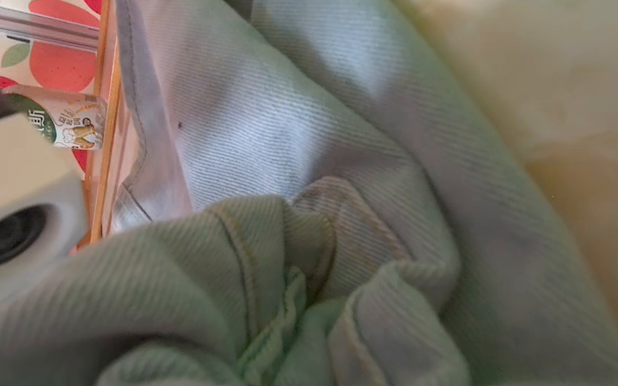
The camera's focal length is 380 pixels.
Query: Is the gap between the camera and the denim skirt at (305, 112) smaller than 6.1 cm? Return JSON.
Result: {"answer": false}
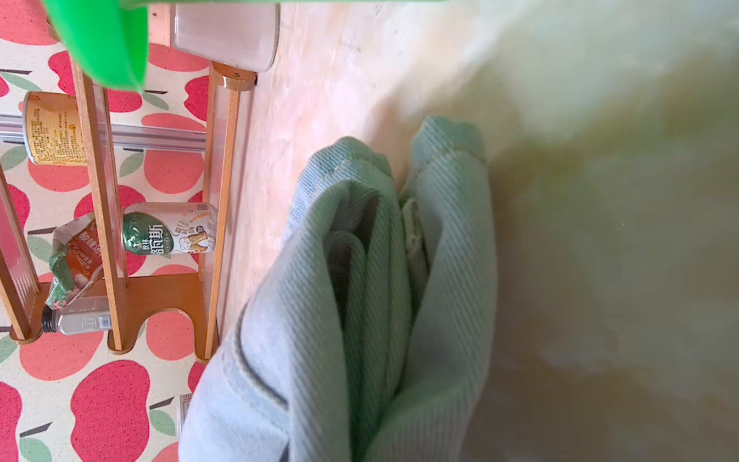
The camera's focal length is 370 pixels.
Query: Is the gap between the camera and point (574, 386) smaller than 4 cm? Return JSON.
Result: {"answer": false}
